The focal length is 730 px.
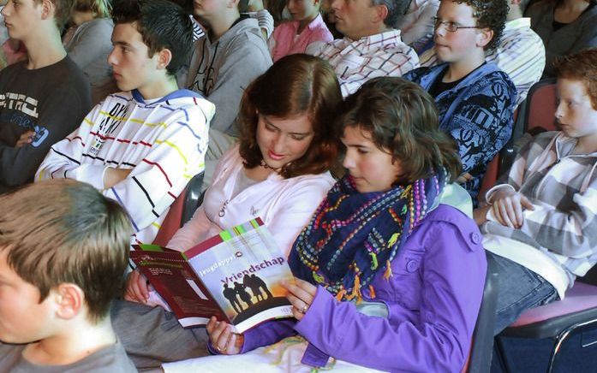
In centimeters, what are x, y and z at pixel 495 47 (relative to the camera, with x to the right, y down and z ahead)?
(73, -51, 270)

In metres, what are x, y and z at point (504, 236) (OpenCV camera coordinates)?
(0.61, 0.15, 2.19)

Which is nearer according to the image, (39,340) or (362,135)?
(39,340)

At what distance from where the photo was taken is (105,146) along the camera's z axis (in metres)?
2.37

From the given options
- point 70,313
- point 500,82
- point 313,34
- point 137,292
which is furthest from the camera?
point 313,34

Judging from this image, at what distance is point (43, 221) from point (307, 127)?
81 cm

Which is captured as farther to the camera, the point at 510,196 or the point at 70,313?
the point at 510,196

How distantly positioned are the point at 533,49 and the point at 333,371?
6.11 ft

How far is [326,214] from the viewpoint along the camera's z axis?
69.4 inches

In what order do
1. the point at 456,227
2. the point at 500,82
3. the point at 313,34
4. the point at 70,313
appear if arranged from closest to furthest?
the point at 70,313
the point at 456,227
the point at 500,82
the point at 313,34

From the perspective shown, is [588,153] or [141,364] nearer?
[141,364]

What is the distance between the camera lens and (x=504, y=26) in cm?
265

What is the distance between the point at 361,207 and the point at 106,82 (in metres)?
2.41

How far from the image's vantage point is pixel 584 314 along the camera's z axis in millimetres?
2084

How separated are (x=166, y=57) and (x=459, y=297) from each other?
4.64 ft

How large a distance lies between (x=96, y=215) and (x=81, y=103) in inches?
64.0

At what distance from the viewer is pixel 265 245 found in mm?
1470

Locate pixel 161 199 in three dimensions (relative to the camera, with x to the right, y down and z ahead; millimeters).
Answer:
(-403, 39, 2158)

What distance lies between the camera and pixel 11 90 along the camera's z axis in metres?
2.87

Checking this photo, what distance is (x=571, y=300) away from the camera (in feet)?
7.00

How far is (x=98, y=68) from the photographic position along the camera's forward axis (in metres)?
3.80

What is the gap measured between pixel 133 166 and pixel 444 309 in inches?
45.7

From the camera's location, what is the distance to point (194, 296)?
5.34 feet
